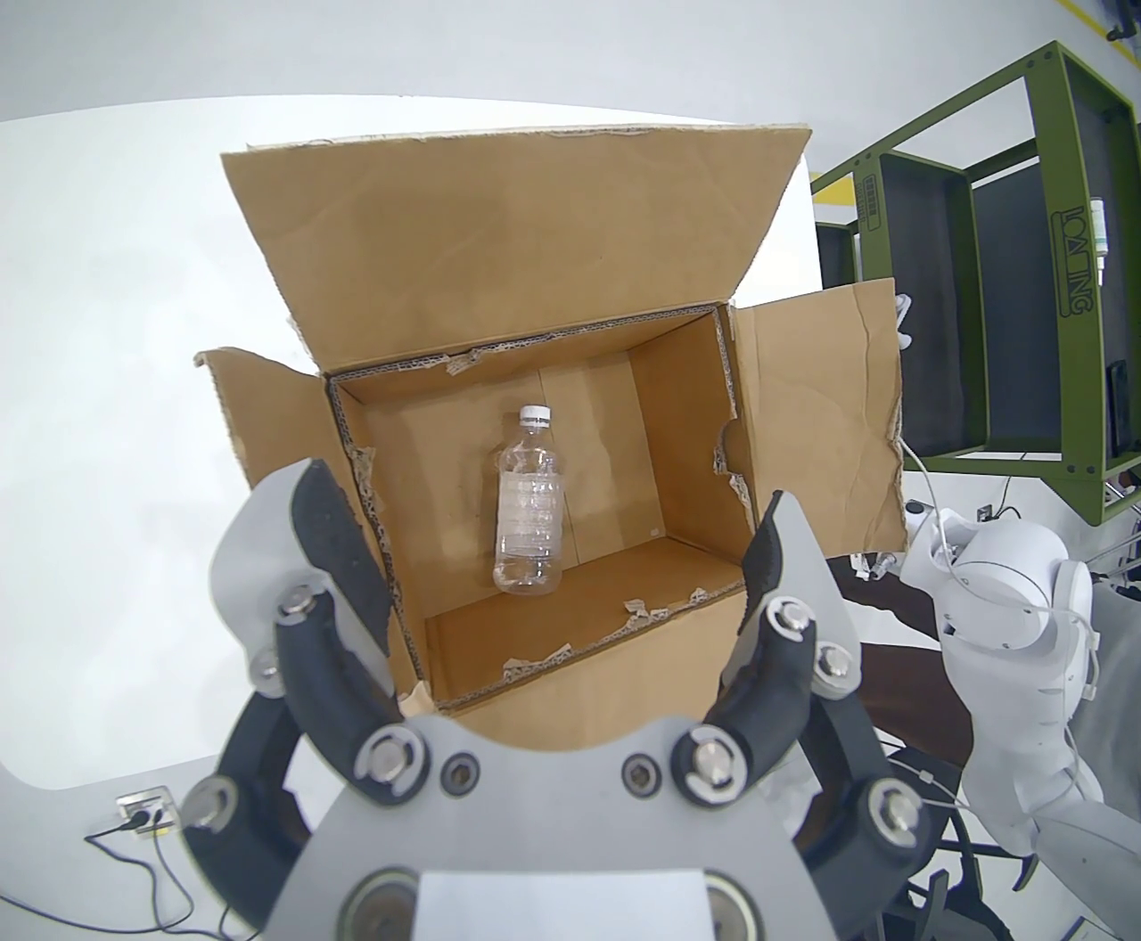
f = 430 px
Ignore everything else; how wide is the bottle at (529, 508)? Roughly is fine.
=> 6 cm
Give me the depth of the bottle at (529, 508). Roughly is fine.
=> 38 cm
